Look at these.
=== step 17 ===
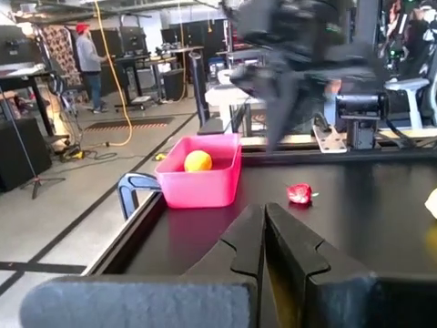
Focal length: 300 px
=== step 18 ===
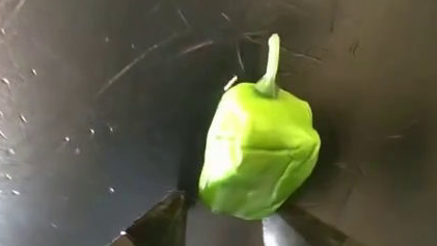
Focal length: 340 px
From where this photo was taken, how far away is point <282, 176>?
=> Measured from the camera, point <282, 176> is 0.08 meters away.
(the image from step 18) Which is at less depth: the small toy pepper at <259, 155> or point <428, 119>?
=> Of the two, the small toy pepper at <259, 155> and point <428, 119>, the one nearest the camera is the small toy pepper at <259, 155>.
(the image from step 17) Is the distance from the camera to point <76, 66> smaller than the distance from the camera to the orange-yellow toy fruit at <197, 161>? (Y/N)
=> N
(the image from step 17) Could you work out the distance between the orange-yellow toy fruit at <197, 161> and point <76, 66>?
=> In the real scene, the orange-yellow toy fruit at <197, 161> and point <76, 66> are separated by 4.67 meters, point to point.
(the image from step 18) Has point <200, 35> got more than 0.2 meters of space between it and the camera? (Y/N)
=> N
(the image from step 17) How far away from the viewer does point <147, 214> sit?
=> The range from the camera to point <147, 214> is 0.46 meters.
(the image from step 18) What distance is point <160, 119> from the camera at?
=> Seen from the camera, point <160, 119> lies at a depth of 0.11 meters.
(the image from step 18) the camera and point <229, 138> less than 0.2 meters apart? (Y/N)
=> Y
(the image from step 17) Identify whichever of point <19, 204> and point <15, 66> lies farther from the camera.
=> Depth comparison of point <19, 204> and point <15, 66>: the farther is point <15, 66>.
